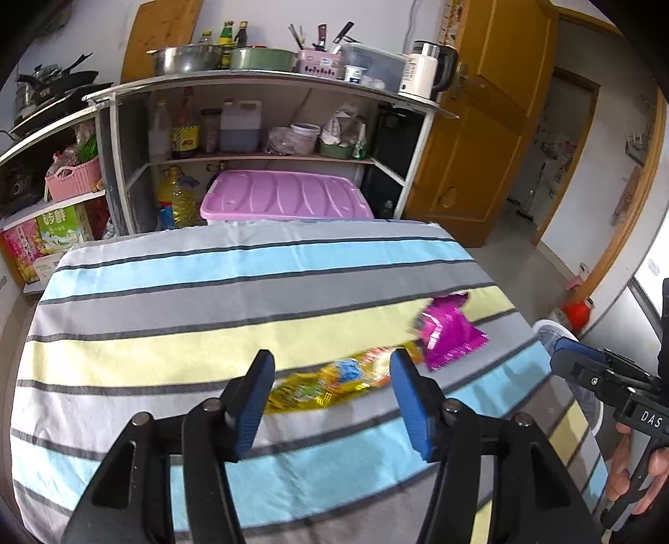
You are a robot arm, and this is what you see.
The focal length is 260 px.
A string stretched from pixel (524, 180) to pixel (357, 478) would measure 3.713 m.
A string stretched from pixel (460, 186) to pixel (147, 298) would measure 1.325 m.
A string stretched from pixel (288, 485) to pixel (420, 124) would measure 1.277 m.
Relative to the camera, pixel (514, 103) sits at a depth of 0.780 m.
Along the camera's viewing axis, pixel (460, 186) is 1.100 m out.
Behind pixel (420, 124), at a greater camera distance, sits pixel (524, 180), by 1.466 m.
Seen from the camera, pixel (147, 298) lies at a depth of 0.192 m.
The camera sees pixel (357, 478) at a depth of 0.129 m.
